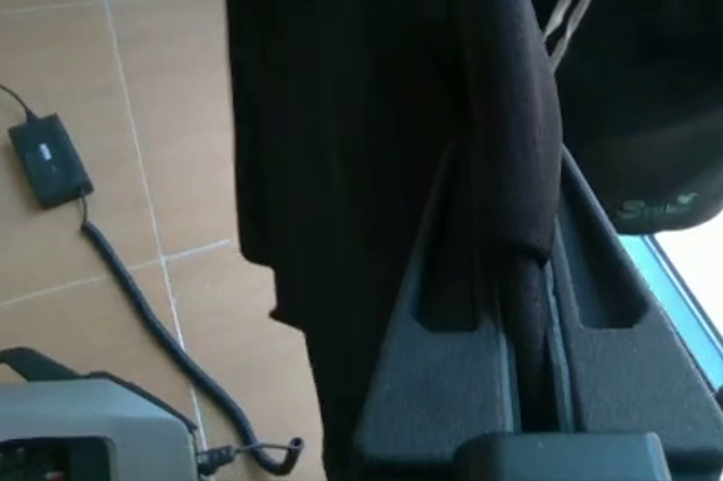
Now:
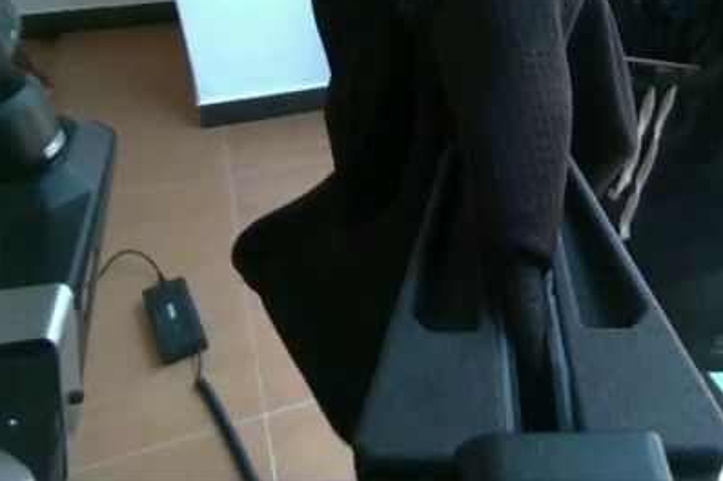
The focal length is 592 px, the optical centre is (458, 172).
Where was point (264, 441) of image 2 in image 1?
[163, 286]
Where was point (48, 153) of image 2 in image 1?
out of view
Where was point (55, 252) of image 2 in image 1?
out of view
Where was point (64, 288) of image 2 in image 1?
out of view
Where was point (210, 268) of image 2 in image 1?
[89, 107]
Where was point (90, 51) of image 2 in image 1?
out of view
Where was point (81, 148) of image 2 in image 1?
out of view
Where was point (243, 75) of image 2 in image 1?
out of view
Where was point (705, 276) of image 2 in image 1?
[628, 137]
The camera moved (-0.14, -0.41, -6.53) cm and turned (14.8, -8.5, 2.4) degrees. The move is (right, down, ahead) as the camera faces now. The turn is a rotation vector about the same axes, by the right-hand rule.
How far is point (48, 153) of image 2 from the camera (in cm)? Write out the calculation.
Same point in image 1: out of view, so can't triangulate
Estimated depth: about 52.2 cm
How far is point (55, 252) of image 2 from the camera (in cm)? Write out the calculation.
Same point in image 1: out of view, so can't triangulate
Estimated depth: about 46.9 cm
